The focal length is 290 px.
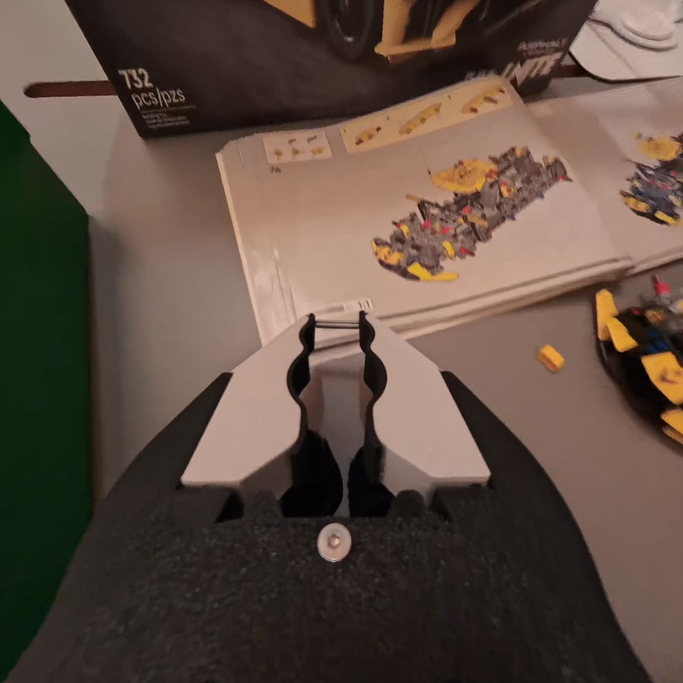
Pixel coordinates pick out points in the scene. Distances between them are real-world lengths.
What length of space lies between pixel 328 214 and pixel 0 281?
0.180m

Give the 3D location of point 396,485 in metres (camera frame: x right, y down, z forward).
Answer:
(0.014, 0.036, 0.072)

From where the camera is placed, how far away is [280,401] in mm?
83

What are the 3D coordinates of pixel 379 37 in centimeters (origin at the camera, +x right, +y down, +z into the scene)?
(2.8, -22.6, 21.4)

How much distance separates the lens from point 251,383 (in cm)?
9.0

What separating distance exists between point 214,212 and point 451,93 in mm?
220

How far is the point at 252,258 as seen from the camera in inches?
8.00

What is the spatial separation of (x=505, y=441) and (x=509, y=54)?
34.4 cm

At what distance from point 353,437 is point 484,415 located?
0.103m

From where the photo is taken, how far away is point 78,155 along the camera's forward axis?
0.222 metres

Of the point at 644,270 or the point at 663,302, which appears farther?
the point at 644,270

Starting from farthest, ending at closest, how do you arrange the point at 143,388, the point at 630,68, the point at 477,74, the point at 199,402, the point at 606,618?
the point at 630,68, the point at 477,74, the point at 143,388, the point at 199,402, the point at 606,618

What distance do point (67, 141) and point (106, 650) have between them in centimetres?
32.8

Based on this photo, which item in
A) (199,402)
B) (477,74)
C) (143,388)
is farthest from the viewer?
(477,74)

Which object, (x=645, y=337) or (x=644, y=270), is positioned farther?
(x=644, y=270)

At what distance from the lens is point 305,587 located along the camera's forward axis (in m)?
0.044

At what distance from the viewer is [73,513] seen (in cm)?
13.5

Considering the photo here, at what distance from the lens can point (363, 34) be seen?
0.209 metres

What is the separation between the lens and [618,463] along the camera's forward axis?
0.580ft

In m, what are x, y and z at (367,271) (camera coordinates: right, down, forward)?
(0.018, -0.050, 0.206)

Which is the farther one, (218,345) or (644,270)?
(644,270)

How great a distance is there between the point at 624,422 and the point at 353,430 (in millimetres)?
175

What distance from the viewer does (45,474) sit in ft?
0.400
